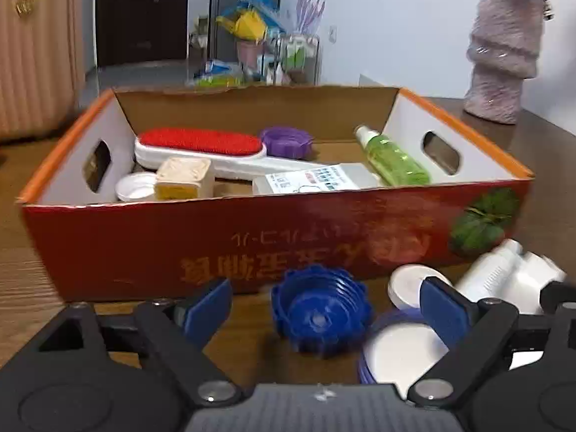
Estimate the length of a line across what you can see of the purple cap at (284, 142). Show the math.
Real size: about 5.1 cm
Edges: (260, 139), (311, 146)
Size in the image = sqrt((311 - 260)^2 + (146 - 139)^2) = 51 px
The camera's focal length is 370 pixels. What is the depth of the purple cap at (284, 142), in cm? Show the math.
Depth = focal length * real size / size in the image = 370 * 5.1 / 51 = 37.0 cm
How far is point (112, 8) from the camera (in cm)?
356.3
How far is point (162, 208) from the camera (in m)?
0.17
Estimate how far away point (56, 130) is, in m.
0.40
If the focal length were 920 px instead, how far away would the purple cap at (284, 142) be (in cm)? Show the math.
Depth = focal length * real size / size in the image = 920 * 5.1 / 51 = 92.0 cm
